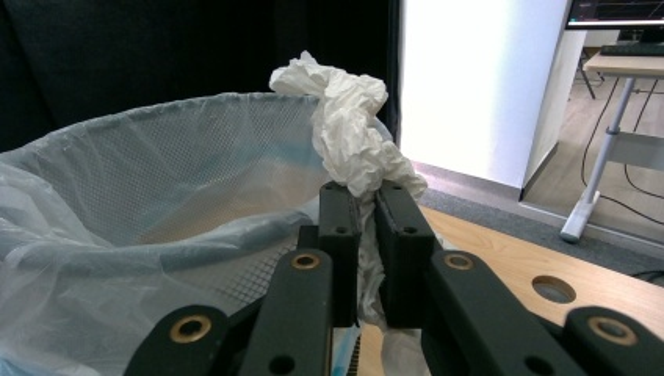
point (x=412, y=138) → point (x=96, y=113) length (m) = 1.478
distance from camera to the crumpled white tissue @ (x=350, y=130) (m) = 0.108
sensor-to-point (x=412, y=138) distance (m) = 1.927
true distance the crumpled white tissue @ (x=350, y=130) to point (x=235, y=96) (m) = 0.240
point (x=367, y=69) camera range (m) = 1.608
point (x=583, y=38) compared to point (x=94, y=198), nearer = point (x=94, y=198)
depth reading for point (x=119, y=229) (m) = 0.287
